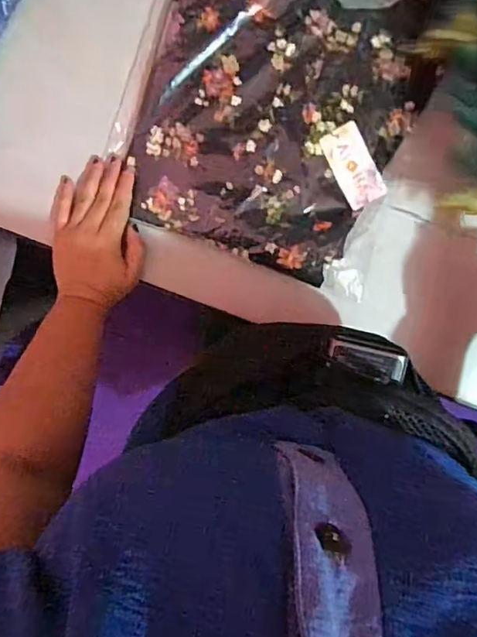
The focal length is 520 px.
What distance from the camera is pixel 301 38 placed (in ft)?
1.59

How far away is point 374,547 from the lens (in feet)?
0.77

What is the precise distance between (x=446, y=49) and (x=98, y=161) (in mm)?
325

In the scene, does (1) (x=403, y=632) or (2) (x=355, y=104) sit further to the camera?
(2) (x=355, y=104)

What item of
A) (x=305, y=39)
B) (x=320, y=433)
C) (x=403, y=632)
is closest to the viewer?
(x=403, y=632)

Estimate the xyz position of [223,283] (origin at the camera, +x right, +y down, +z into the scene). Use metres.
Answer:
(-0.016, -0.036, 0.545)

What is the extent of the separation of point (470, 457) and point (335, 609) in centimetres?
19.1

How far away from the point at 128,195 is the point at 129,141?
0.183 feet

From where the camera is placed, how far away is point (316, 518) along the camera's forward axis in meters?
0.24

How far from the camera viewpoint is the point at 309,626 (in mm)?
190

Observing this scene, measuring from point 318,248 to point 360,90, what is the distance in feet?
0.50

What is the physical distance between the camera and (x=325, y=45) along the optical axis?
0.49 metres

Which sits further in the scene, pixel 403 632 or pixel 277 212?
pixel 277 212

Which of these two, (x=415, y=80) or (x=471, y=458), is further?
(x=415, y=80)

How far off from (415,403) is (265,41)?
34.9cm

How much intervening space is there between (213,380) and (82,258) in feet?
0.74

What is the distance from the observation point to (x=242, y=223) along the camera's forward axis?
50.0 centimetres

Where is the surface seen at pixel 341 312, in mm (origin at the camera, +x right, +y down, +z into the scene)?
(105, -6, 542)

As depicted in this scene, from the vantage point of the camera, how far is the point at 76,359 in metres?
0.46

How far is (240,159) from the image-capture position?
495mm

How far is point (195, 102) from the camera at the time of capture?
0.49 m

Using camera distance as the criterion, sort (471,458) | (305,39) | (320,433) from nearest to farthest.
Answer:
(320,433) < (471,458) < (305,39)

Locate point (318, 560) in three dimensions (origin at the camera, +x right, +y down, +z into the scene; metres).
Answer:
(0.033, 0.101, 0.219)
